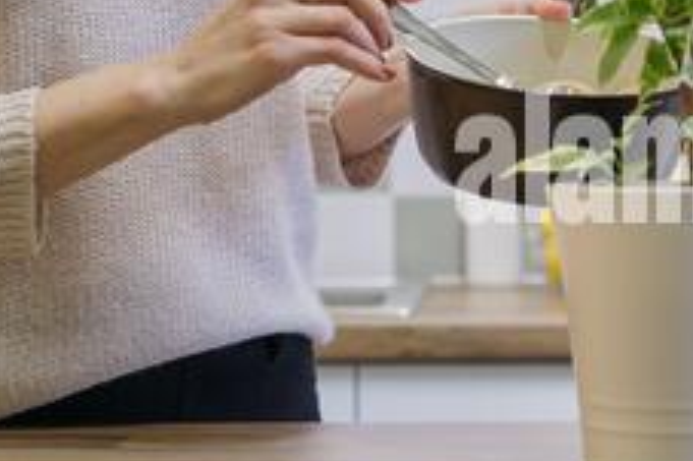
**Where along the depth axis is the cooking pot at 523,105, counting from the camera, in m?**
Depth: 1.469 metres.

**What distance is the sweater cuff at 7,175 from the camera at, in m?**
About 1.609 metres.

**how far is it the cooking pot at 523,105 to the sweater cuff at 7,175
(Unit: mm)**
About 327 millimetres apart.

